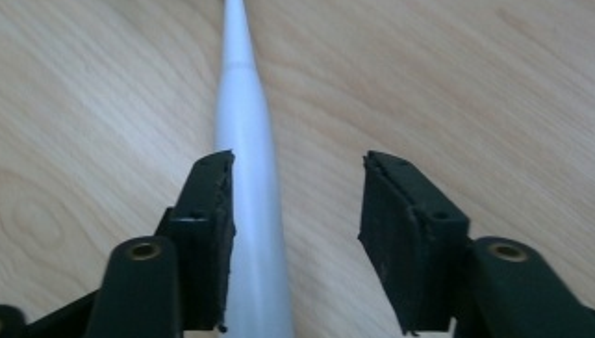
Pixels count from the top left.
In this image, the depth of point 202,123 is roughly 17.3cm.
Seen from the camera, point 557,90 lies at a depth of 20.4cm.
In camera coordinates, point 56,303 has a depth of 14.0cm.
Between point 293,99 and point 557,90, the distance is 12.9cm.
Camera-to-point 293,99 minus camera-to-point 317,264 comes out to 2.5cm.
